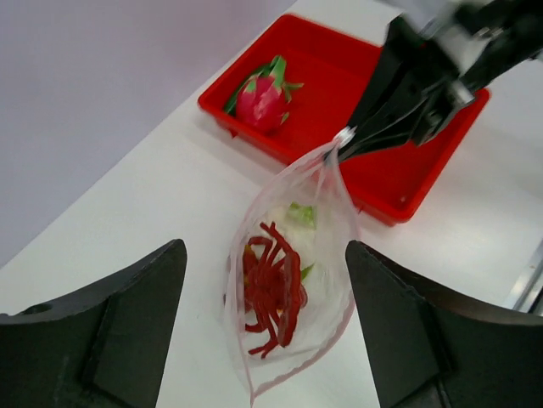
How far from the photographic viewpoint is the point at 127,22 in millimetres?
540

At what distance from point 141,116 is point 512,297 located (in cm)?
71.7

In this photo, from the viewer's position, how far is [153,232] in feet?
1.988

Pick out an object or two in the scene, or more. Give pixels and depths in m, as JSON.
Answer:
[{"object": "pink dragon fruit", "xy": [261, 93], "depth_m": 0.587}]

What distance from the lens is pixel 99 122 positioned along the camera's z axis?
0.603 m

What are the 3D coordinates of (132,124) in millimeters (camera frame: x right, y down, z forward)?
(-281, -166, 661)

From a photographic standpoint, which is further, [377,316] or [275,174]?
[275,174]

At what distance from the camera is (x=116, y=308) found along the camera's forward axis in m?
0.083

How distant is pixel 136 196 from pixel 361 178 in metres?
0.429

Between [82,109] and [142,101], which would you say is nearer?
[82,109]

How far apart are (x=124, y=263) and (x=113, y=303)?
1.834 ft

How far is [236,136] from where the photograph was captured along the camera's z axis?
0.672 m

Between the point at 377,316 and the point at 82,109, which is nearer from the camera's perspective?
the point at 377,316

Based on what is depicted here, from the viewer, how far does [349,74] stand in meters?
0.696

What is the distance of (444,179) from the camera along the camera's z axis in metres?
0.568

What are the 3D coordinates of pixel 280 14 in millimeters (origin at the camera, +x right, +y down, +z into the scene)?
(19, -475, 808)

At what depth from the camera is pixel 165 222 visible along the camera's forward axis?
611 mm

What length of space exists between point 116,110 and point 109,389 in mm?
635
